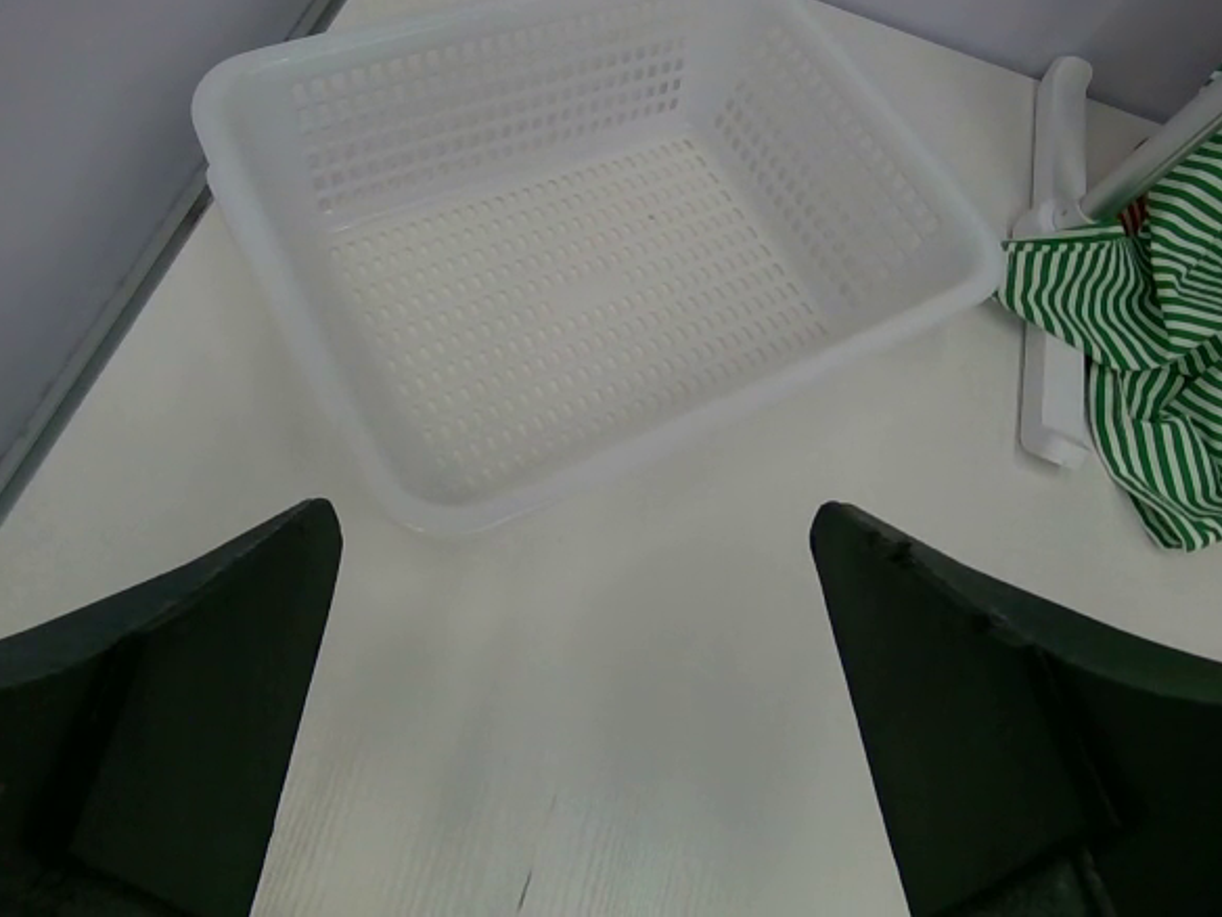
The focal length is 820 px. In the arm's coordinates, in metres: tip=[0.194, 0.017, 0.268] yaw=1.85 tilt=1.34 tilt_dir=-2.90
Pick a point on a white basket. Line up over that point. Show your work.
White basket: pixel (555, 227)
Going straight down, the gripper lands at: (489, 711)
Error right in the picture ≈ 0.021 m
Error up in the picture ≈ 0.284 m
Picture right, in the arm's axes = (cos(yaw), sin(yaw)) = (cos(1.85), sin(1.85)) = (-0.276, 0.961)
Picture up, in the arm's axes = (-sin(yaw), cos(yaw)) = (-0.961, -0.276)
Move = error right * picture right + error up * picture up = 0.021 * (-0.276, 0.961) + 0.284 * (-0.961, -0.276) = (-0.279, -0.058) m
Target = tip + move = (0.194, 0.017) + (-0.279, -0.058) = (-0.085, -0.041) m
Distance to move = sqrt((-0.279)^2 + (-0.058)^2) = 0.285 m
Already lined up (within 0.02 m)? 0.285 >= 0.02, so no
